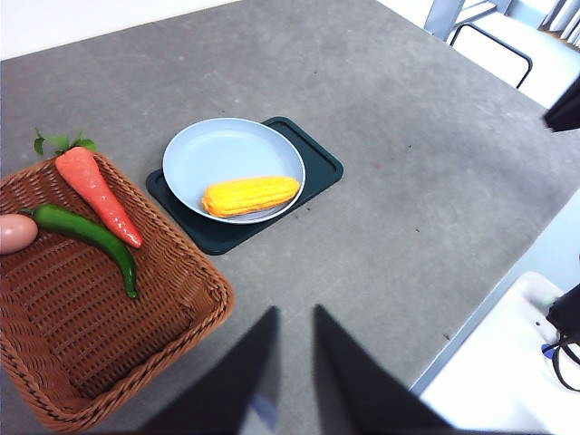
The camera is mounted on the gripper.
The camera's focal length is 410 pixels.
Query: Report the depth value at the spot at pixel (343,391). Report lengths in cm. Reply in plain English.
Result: It's roughly 7.6 cm from the lens.
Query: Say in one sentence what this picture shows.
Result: It shows a grey table with a brown woven basket of vegetable-like items beside a plate on a dark tray with a yellow corn cob on it.
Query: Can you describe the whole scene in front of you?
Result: I'm looking down at a grey tabletop with a brown woven basket on the left, holding what look like a long green pepper, a red carrot or pepper with a green top, and a rounded pinkish item. Near the middle, a yellow corn cob lies on a pale blue-grey plate that sits on a dark tray. Blurry gripper fingers show at the bottom, and some white and black equipment is partly visible at the right edge.
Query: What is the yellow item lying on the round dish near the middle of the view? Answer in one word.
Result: Corn
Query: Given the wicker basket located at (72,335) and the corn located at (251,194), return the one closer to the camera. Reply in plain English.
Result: The wicker basket is closest.
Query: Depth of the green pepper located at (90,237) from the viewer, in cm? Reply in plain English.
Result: The green pepper located at (90,237) sits about 46.8 cm away.
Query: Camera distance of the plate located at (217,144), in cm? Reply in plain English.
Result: About 64.1 cm from the camera.
